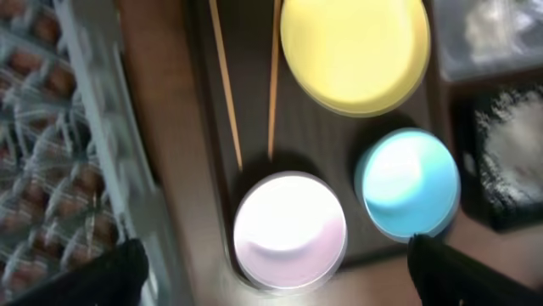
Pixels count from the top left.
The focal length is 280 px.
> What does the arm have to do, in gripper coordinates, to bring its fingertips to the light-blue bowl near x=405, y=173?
Right by 168 mm; down by 105 mm; forward by 232 mm.
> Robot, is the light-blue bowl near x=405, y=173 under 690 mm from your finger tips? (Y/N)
Y.
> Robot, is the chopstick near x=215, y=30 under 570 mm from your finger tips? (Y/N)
Y.
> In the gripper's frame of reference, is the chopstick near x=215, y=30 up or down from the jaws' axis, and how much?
Up by 61 mm.
